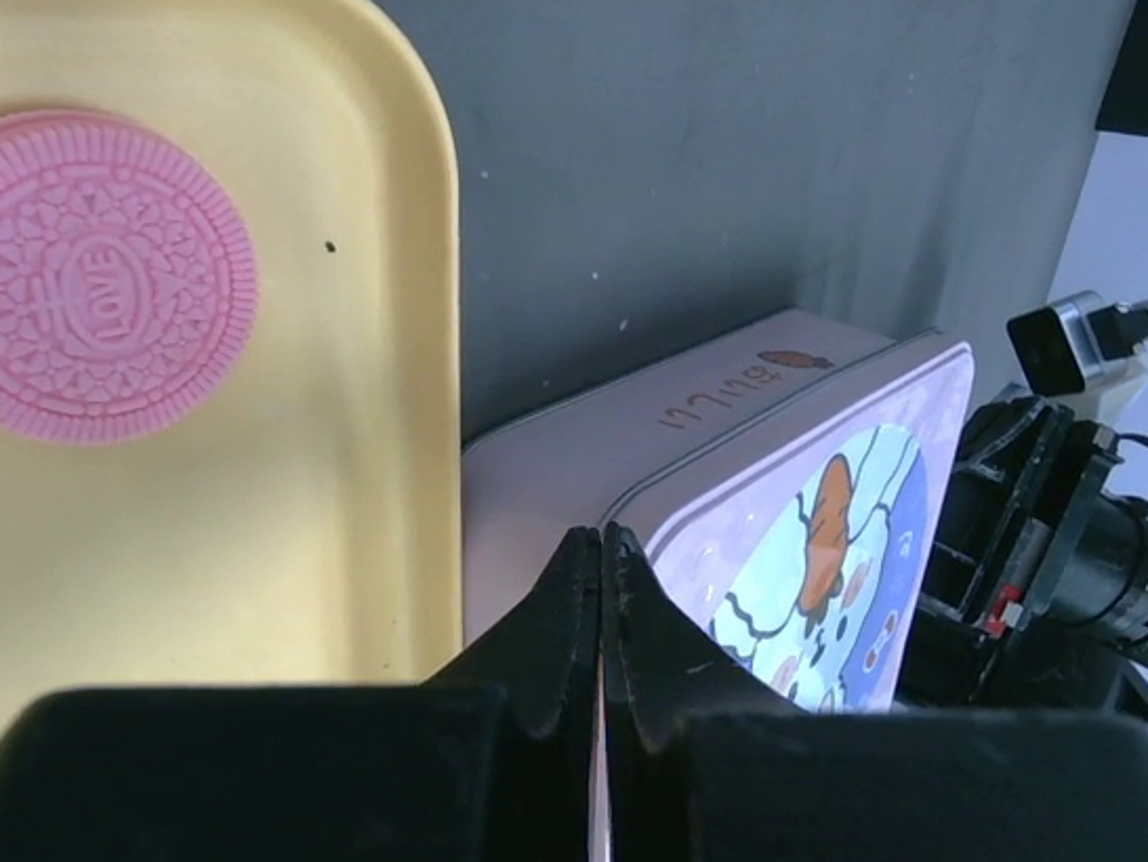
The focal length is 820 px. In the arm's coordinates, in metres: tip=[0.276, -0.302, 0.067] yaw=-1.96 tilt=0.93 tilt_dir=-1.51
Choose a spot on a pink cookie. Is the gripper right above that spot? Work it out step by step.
Pink cookie: at (87, 272)
Spot straight below the gripper: (450, 471)
Gap right in the picture ≈ -0.056 m
Gap up in the picture ≈ 0.057 m
Picture right, in the arm's axes = (cos(yaw), sin(yaw)) = (cos(-1.96), sin(-1.96)) = (-0.379, -0.925)
Picture up, in the arm's axes = (-sin(yaw), cos(yaw)) = (0.925, -0.379)
Move = gap right × picture right + gap up × picture up = -0.056 × (-0.379, -0.925) + 0.057 × (0.925, -0.379) = (0.074, 0.030) m
Target = tip + move = (0.276, -0.302) + (0.074, 0.030) = (0.350, -0.272) m
Distance to move = √(0.074² + 0.030²) = 0.080 m
Lined up (within 0.02 m)? 0.080 ≥ 0.02, so no
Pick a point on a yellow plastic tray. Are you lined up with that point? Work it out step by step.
Yellow plastic tray: at (270, 539)
Spot straight below the gripper: (450, 471)
Gap right in the picture ≈ -0.038 m
Gap up in the picture ≈ 0.000 m
Picture right, in the arm's axes = (cos(yaw), sin(yaw)) = (cos(-1.96), sin(-1.96)) = (-0.379, -0.925)
Picture up, in the arm's axes = (-sin(yaw), cos(yaw)) = (0.925, -0.379)
Move = gap right × picture right + gap up × picture up = -0.038 × (-0.379, -0.925) + 0.000 × (0.925, -0.379) = (0.014, 0.035) m
Target = tip + move = (0.276, -0.302) + (0.014, 0.035) = (0.290, -0.267) m
Distance to move = √(0.014² + 0.035²) = 0.038 m
Lined up (within 0.02 m)? 0.038 ≥ 0.02, so no
